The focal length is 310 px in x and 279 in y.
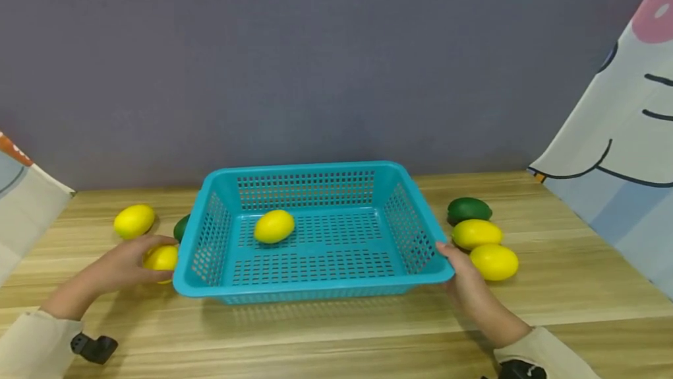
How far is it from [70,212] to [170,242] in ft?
1.06

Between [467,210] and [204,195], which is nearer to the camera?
[204,195]

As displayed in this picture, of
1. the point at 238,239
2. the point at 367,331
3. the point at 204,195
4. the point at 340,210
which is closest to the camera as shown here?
the point at 367,331

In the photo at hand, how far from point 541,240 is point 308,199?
40.4 cm

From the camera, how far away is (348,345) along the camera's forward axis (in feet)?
1.35

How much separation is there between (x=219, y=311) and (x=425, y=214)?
1.106 ft

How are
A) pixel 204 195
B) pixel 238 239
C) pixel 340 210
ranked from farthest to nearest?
pixel 340 210, pixel 238 239, pixel 204 195

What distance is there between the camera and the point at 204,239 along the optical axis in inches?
17.32

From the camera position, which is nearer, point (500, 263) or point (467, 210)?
point (500, 263)

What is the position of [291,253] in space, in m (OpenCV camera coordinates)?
(-0.077, 0.119, 0.520)

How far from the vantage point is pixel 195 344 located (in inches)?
15.62

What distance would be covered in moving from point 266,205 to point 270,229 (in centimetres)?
8.6

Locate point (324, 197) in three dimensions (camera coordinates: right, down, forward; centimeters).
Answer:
(-2.3, 1.6, 58.3)

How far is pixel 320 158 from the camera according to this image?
206.4 cm

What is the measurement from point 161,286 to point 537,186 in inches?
29.82

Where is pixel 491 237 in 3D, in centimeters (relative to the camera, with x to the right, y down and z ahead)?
(24.8, 8.5, 52.7)

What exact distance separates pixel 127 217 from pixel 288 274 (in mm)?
299

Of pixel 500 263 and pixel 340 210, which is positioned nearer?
pixel 500 263

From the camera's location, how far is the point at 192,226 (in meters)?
0.43

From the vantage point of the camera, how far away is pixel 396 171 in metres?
0.55

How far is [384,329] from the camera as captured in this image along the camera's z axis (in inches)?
16.95

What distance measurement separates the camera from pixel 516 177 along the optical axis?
2.376 feet

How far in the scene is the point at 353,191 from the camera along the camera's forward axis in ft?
1.92
